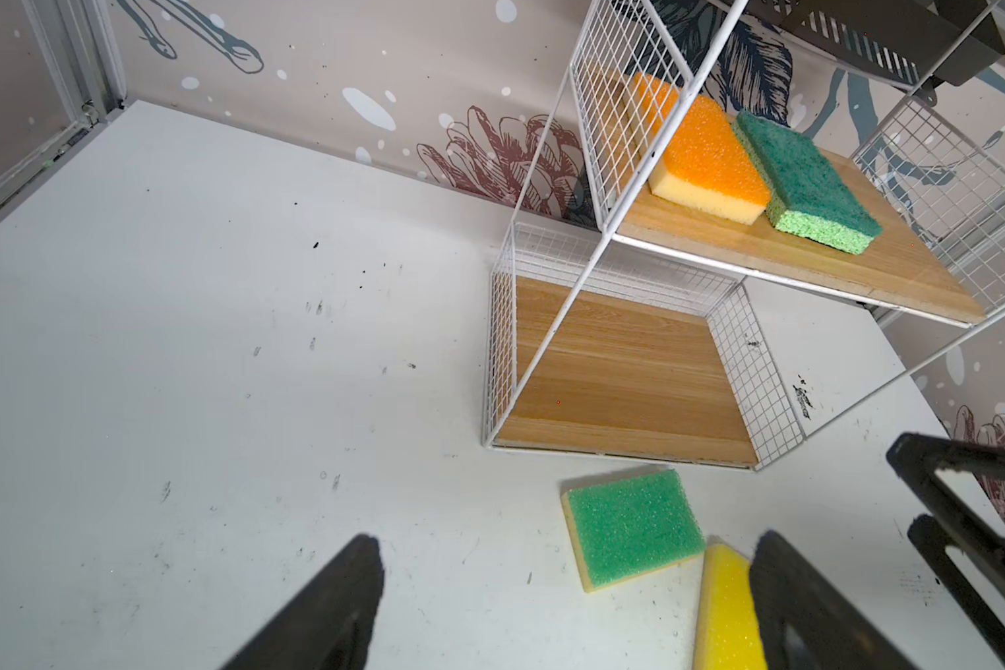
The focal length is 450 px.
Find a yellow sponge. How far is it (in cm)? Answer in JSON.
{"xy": [730, 668], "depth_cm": 33.5}
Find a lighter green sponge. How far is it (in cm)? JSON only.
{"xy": [629, 519], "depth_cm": 37.7}
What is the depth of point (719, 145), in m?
0.280
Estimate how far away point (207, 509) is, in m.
0.291
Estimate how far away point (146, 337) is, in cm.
33.9
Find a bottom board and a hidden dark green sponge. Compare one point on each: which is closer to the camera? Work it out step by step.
Bottom board: pixel (629, 391), depth ≈ 47.0 cm
Hidden dark green sponge: pixel (814, 210), depth ≈ 27.5 cm
Depths: 27.5 < 47.0
Closer to the camera: hidden dark green sponge
